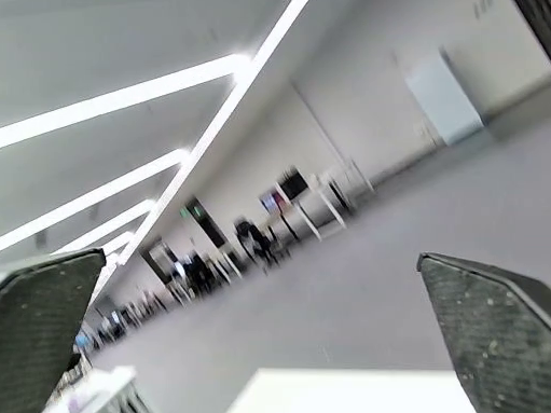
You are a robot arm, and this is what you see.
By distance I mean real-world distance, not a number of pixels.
Operator: Tell me how far it is between the spot at pixel 500,321 and the spot at pixel 468,340.
Robot: 1.2 centimeters.
Operator: In this picture, how far from the camera is the spot at pixel 500,321?
Robot: 6.5 centimeters.
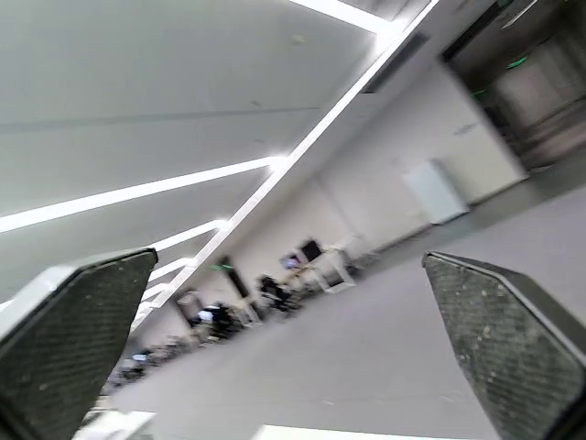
Operator: Tell me how far it is between the spot at pixel 95,399 and the spot at pixel 490,341.
Robot: 9.6 centimeters.
Operator: In this picture, how far from the camera is the spot at pixel 124,68?
Robot: 169.2 centimeters.
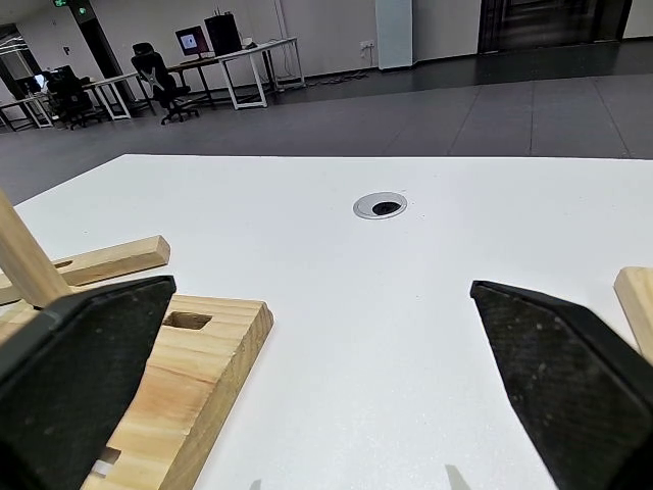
Operator: Tell me how far it is between the spot at pixel 632,299 and the spot at pixel 318,346.
Robot: 19.2 centimeters.
Operator: In this picture, how far from the camera is the spot at pixel 517,401?
Robot: 7.6 centimeters.
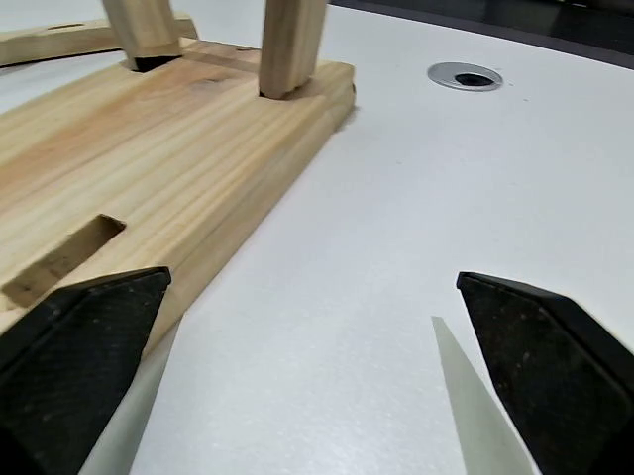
Operator: Tell me how far it is between the spot at pixel 169,311 and the spot at pixel 133,221.
Robot: 3.5 centimeters.
Operator: In this picture, how far from the camera is the spot at pixel 268,401?
Robot: 9.2 centimeters.
